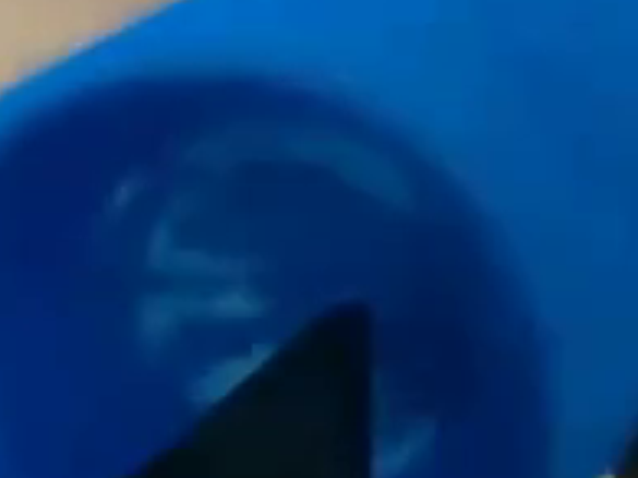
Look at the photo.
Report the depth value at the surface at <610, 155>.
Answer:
I'd say 8.5 centimetres.
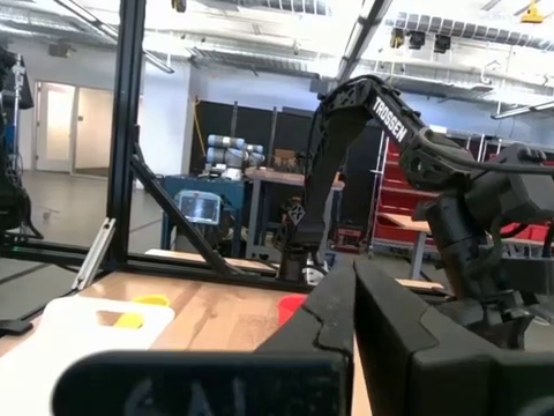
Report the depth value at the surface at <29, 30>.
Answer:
I'd say 413.3 centimetres.
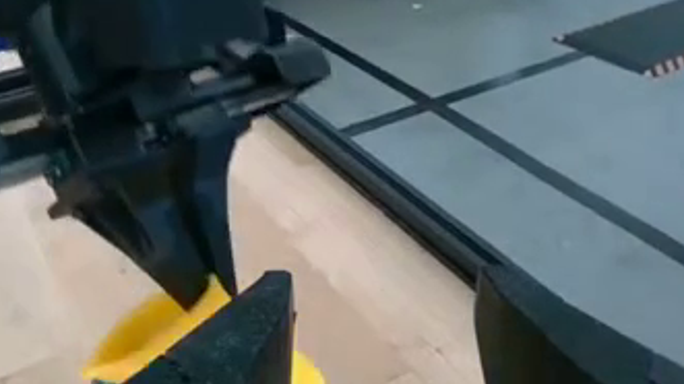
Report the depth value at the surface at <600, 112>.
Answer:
I'd say 222.1 centimetres.
